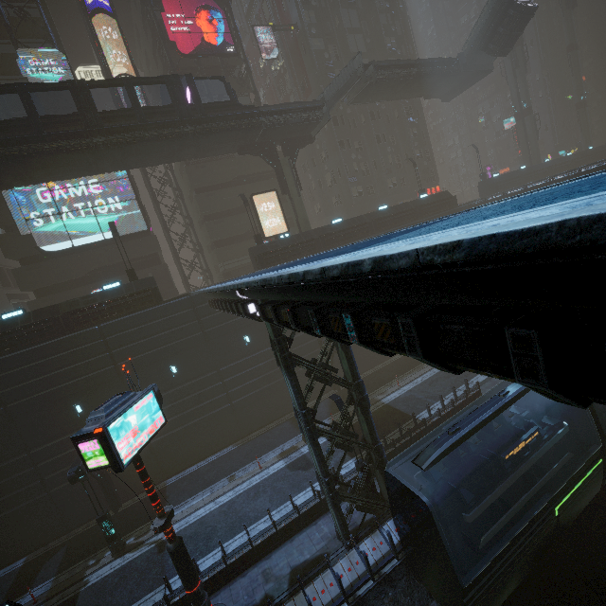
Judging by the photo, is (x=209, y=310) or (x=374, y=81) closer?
(x=209, y=310)

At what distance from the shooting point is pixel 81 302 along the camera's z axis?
20.1 m

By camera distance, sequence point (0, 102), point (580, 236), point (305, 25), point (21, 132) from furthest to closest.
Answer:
point (305, 25) > point (0, 102) > point (21, 132) > point (580, 236)

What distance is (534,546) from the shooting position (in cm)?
997

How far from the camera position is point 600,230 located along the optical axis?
43.6 inches

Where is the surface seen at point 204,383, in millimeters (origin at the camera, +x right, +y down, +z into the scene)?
(-7318, 6045, 22625)

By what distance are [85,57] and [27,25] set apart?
16.9 meters

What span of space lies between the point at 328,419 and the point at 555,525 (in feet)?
46.1

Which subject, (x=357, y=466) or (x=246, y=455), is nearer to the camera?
(x=357, y=466)

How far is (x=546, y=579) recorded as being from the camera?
35.0 ft

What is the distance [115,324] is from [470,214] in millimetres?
21903

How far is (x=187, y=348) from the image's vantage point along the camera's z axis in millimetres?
22141

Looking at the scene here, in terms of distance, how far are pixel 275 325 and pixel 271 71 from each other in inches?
1887

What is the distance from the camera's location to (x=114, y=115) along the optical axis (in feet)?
67.4

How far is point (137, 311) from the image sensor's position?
69.3ft

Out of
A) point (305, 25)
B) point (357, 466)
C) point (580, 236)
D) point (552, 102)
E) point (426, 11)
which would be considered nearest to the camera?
point (580, 236)

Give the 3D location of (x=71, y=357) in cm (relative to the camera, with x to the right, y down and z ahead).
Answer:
(-1472, 346, 1927)

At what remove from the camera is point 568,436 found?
12359 mm

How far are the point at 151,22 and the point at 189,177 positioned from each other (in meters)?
15.9

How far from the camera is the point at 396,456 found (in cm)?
1667

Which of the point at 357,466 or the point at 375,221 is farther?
the point at 375,221

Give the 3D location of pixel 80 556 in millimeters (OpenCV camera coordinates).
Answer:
(-12561, 14328, 17141)

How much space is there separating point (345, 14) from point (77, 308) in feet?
151
